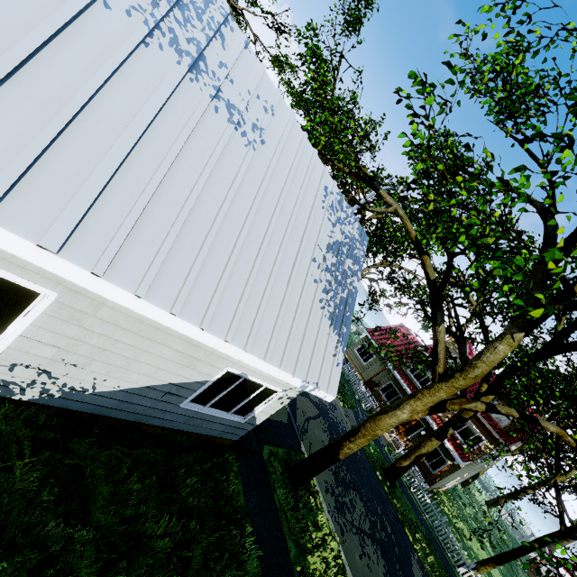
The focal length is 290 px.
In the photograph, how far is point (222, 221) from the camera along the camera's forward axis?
448cm

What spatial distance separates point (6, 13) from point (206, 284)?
10.6ft

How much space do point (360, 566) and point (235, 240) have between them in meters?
11.1

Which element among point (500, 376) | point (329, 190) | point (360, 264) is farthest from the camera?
point (500, 376)

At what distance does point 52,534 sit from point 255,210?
544cm

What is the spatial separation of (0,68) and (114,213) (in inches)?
56.1

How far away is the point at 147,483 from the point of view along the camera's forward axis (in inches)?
209

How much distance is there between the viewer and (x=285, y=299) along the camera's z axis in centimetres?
555

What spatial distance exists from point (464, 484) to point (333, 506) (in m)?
34.8

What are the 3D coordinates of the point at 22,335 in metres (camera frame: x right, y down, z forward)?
(-3.47, 0.62, 3.77)

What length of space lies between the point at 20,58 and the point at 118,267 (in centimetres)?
205

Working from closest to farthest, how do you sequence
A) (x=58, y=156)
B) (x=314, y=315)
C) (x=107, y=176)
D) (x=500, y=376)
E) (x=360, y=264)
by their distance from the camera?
(x=58, y=156)
(x=107, y=176)
(x=314, y=315)
(x=360, y=264)
(x=500, y=376)

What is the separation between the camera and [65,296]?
11.9 feet

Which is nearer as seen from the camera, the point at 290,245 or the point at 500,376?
the point at 290,245

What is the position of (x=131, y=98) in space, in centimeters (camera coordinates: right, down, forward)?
(-189, -228, 346)

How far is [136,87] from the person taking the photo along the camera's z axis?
3.52 metres

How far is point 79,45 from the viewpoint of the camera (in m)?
3.07

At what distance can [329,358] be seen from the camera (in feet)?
22.5

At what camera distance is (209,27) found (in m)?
4.36

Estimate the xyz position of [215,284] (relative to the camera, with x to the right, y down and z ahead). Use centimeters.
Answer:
(-109, -6, 434)

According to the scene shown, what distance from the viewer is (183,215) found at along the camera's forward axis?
12.8 feet

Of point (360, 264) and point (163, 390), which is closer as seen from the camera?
point (163, 390)

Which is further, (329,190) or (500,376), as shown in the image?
(500,376)
